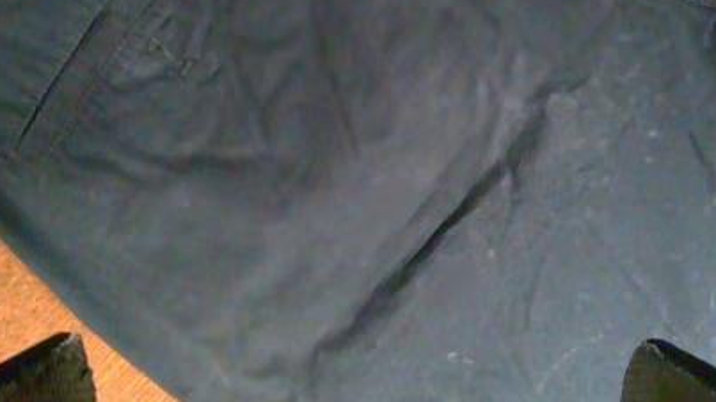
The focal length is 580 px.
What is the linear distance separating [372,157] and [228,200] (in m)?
0.07

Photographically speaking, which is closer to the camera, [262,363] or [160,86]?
[160,86]

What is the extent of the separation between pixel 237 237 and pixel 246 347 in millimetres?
52

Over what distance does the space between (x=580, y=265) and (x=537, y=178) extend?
50 millimetres

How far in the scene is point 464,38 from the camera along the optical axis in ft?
0.81

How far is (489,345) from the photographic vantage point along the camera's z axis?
0.28 metres

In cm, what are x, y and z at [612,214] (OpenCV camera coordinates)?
(12.2, 0.6, 27.7)

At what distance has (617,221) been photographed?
0.912 ft

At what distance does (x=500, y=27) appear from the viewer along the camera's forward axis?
0.811ft

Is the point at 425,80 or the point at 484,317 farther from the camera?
the point at 484,317

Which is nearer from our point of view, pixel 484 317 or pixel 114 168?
pixel 114 168

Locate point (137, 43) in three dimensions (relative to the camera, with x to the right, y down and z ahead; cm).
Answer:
(-9.4, -6.7, 24.0)

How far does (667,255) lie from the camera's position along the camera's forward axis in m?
0.29

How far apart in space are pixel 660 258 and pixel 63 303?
0.934 feet

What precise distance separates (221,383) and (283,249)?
0.226 feet

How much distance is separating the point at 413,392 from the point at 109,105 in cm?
19.1

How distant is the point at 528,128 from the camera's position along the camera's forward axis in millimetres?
260

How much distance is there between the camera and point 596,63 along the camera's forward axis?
0.26m

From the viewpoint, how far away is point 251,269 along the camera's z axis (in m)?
0.26

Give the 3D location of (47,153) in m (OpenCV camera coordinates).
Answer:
(-0.134, -0.020, 0.246)

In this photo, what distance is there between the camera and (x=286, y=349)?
27.1cm
